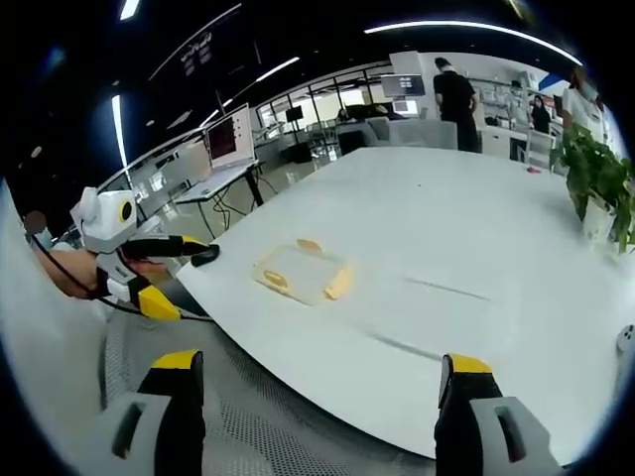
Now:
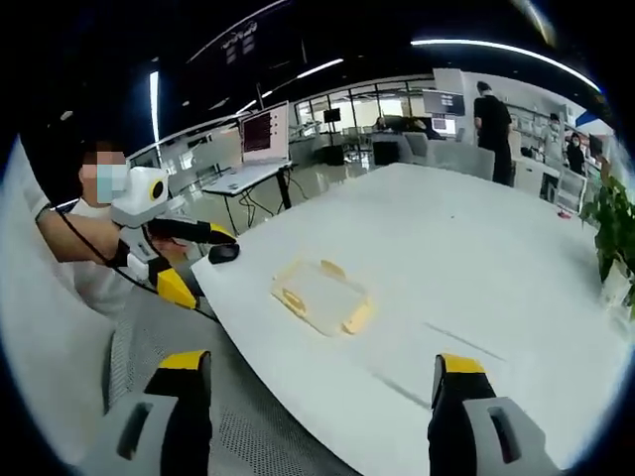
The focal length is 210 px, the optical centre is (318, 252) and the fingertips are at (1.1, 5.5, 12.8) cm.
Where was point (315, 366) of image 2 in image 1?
[303, 335]
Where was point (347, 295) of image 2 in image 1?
[326, 266]
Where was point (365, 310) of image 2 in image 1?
[344, 276]
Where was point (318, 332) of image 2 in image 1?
[302, 304]
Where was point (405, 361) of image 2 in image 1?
[391, 315]
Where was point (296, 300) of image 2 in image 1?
[277, 278]
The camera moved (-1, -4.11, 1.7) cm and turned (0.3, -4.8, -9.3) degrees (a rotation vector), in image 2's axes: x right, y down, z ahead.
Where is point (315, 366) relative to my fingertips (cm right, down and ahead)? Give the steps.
Match in image 1: (303, 335)
Lens distortion: too large to triangulate
Depth ≈ 25.0 cm
Right of the camera ≈ -0.5 cm
Down from the camera ≈ 15.1 cm
Offset = (right, down, depth) − fingertips = (-0.5, 15.1, 25.0) − (1.1, 5.5, 12.8) = (-1.6, 9.6, 12.2) cm
If I closed now, would that point be between the fingertips? no
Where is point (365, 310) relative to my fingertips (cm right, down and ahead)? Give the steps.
Match in image 1: (344, 276)
Lens distortion: too large to triangulate
Depth ≈ 30.6 cm
Right of the camera ≈ 7.0 cm
Down from the camera ≈ 8.8 cm
Offset = (right, down, depth) − fingertips = (7.0, 8.8, 30.6) − (1.1, 5.5, 12.8) = (5.9, 3.3, 17.8) cm
If I closed now, would that point be between the fingertips? no
